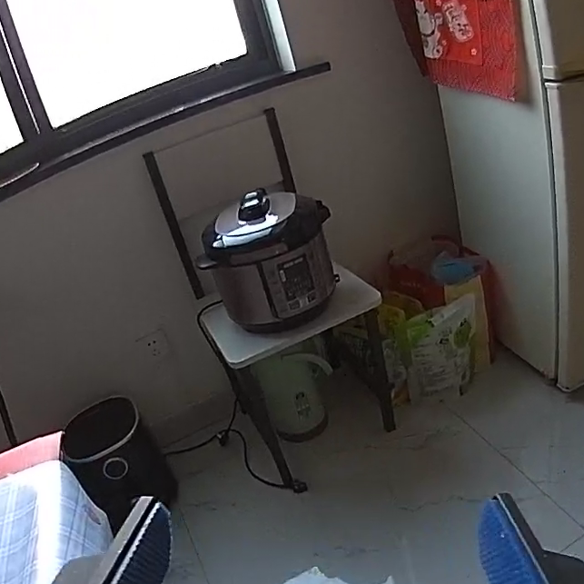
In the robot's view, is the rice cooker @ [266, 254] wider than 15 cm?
yes

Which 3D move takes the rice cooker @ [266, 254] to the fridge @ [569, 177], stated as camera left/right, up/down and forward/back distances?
66.2 cm right, 18.3 cm up, 4.8 cm back

